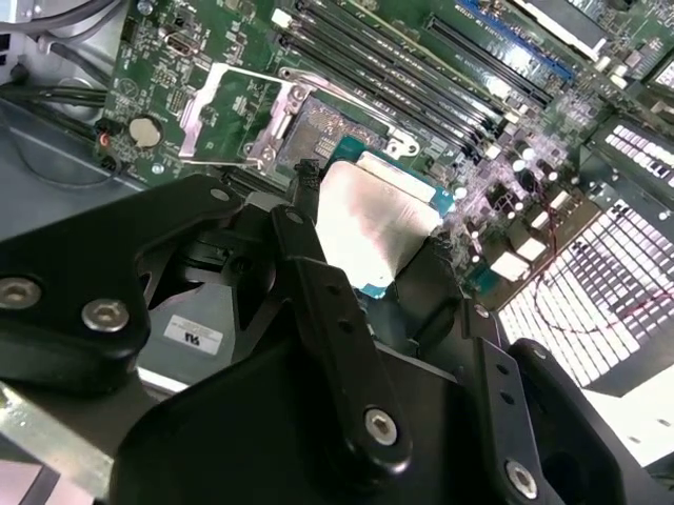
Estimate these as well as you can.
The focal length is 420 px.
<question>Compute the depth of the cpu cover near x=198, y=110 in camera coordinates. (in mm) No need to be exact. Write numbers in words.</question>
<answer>two hundred twenty millimetres</answer>
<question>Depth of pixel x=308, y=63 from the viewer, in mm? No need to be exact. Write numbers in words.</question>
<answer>two hundred fifty-two millimetres</answer>
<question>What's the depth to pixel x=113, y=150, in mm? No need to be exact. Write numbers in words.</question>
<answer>two hundred eighty-nine millimetres</answer>
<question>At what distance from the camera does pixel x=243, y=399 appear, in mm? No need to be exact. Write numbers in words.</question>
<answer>sixty-three millimetres</answer>
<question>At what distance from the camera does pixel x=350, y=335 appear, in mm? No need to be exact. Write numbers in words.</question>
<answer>seventy-six millimetres</answer>
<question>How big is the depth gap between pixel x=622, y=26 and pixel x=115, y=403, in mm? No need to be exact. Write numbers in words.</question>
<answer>one hundred seventy-five millimetres</answer>
